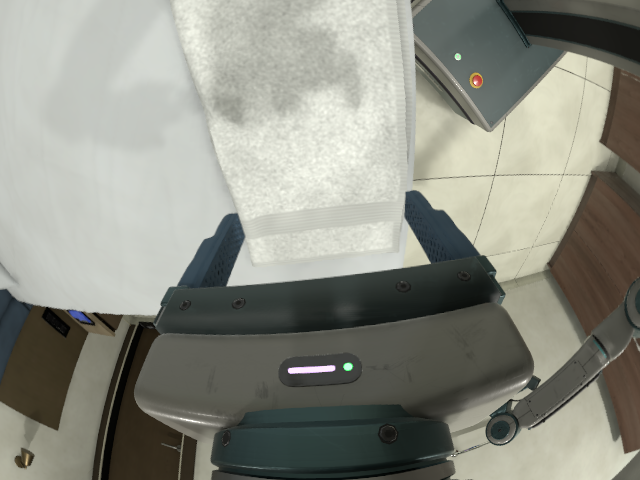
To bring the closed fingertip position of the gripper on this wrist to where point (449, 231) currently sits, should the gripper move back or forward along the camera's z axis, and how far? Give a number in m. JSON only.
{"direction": "back", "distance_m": 0.053}

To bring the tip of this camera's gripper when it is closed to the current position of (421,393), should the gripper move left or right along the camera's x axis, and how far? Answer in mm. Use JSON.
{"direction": "right", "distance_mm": 20}

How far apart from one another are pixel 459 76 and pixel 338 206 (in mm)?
556

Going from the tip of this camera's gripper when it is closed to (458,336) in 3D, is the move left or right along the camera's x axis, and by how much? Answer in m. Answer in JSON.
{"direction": "right", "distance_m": 0.033}

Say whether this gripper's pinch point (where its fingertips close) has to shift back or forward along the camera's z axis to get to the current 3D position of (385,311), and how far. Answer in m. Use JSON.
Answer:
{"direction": "back", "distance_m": 0.099}

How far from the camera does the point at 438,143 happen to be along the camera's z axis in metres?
0.898

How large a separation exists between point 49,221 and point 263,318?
0.671 meters

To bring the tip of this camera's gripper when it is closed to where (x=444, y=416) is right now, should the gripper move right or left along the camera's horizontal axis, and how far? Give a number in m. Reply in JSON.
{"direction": "right", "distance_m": 0.026}

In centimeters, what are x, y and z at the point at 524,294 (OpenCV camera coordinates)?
(160.1, 42.7, 146.5)

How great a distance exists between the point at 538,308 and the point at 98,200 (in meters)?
2.380

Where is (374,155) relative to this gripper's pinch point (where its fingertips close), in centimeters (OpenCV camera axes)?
(6.6, -8.7, 12.9)

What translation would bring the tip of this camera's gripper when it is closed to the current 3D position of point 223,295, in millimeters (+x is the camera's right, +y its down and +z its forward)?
(-33, 35, -86)

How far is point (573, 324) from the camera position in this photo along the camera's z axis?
1138 mm

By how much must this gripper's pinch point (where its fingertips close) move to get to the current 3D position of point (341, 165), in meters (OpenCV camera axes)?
(0.025, -0.076, 0.138)

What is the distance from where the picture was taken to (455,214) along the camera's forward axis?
1147 mm

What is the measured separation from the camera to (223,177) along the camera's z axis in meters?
0.316

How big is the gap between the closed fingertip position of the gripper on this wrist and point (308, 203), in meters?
0.179

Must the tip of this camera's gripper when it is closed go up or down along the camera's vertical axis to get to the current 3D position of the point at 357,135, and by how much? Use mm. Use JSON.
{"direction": "up", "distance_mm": 106}

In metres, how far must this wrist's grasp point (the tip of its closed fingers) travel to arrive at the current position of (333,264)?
0.283

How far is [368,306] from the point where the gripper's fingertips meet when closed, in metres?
0.104
